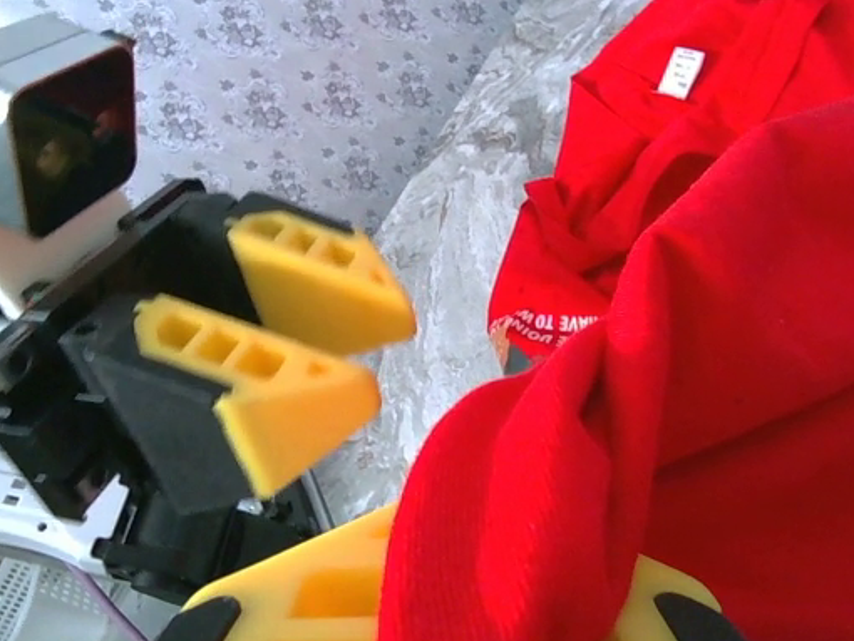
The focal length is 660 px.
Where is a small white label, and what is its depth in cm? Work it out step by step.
Location: (687, 61)
Edge pixels: (671, 96), (691, 48)
Size in the image = sqrt((691 - 671)**2 + (96 - 48)**2) = 52 px
Real size ~ 3.3 cm
Distance from the camera = focal length * real size / size in the image = 660 * 3.3 / 52 = 41.9 cm
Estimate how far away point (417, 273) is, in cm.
60.3
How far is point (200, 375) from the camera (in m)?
0.156
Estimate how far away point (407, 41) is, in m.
0.743
